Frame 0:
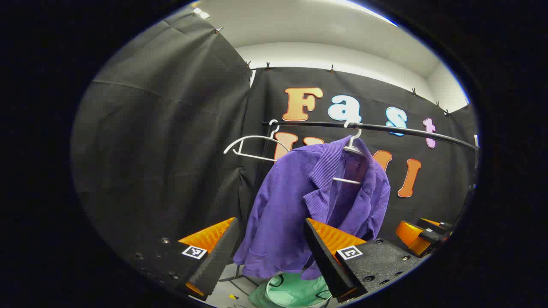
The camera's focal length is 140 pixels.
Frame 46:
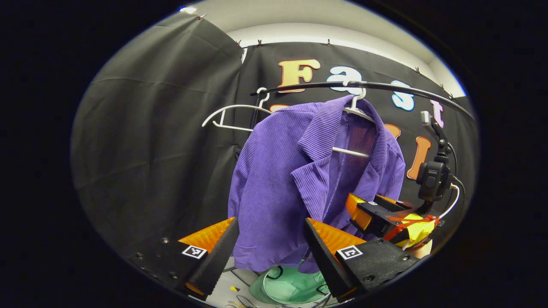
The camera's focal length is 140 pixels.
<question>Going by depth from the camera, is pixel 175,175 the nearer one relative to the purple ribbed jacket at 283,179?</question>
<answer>No</answer>
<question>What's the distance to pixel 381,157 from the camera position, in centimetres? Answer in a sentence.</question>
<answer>It's roughly 21.2 centimeters from the lens.</answer>
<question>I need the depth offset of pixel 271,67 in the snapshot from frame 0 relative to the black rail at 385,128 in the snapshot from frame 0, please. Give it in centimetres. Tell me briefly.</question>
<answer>Looks like 80.1 centimeters.</answer>
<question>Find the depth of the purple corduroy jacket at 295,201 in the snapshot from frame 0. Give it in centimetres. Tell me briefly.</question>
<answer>Roughly 32.8 centimeters.</answer>
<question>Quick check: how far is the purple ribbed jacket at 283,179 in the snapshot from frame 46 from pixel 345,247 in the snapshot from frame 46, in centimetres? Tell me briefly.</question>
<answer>Just about 19.6 centimeters.</answer>
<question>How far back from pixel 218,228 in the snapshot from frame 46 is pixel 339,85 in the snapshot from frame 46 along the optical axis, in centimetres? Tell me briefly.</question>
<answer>Looks like 14.8 centimeters.</answer>
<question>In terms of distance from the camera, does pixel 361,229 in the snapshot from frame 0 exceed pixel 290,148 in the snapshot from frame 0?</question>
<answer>No</answer>
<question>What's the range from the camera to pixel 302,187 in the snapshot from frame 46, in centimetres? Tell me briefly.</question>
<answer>21.8 centimeters or so.</answer>
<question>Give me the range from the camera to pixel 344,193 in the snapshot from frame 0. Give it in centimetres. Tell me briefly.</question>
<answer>Estimated at 36.0 centimeters.</answer>
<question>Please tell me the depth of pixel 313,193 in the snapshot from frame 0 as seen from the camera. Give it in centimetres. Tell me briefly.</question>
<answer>Maybe 29.5 centimeters.</answer>
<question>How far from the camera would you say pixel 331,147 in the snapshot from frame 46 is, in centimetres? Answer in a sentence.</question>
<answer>Its depth is about 21.5 centimeters.</answer>
